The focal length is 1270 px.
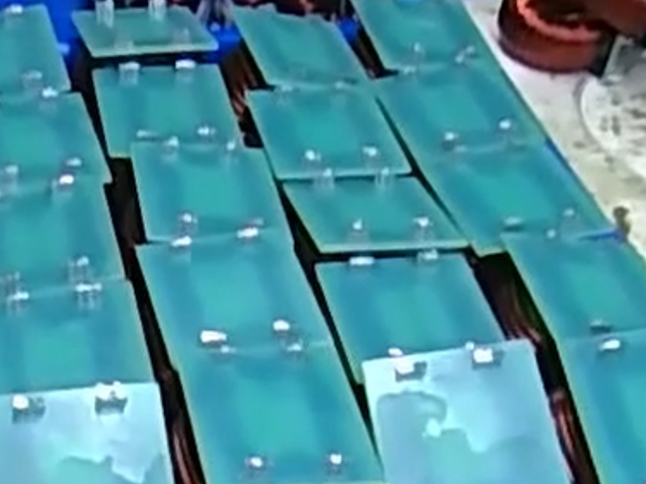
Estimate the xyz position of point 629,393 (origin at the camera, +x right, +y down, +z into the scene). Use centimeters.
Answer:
(8.0, 4.0, 35.0)

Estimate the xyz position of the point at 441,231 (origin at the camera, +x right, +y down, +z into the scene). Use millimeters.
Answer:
(35, -3, 387)

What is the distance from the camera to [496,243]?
15.48 inches

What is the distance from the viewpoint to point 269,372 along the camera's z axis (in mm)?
336

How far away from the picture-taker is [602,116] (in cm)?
49.6

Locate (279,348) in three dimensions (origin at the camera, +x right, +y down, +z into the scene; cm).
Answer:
(-1.2, 2.9, 34.2)

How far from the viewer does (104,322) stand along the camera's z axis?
0.347m

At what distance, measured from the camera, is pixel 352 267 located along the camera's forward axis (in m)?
0.375

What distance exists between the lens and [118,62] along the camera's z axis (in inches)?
17.09

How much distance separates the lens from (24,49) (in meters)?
0.440

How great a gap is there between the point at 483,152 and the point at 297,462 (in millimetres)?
153

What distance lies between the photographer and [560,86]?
50.8cm

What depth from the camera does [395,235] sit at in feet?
1.259

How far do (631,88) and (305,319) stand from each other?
0.720 feet
